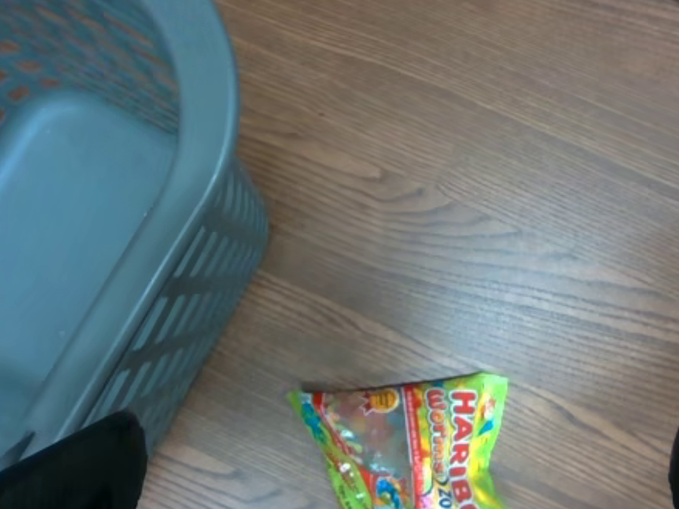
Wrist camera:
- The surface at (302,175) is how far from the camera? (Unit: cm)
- 45.1 cm
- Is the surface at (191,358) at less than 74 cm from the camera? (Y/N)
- Y
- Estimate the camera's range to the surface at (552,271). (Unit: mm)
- 419 mm
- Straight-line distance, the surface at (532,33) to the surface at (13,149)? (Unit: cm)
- 47.2 cm
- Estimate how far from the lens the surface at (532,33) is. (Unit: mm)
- 439 mm
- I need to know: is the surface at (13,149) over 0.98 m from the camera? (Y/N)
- N
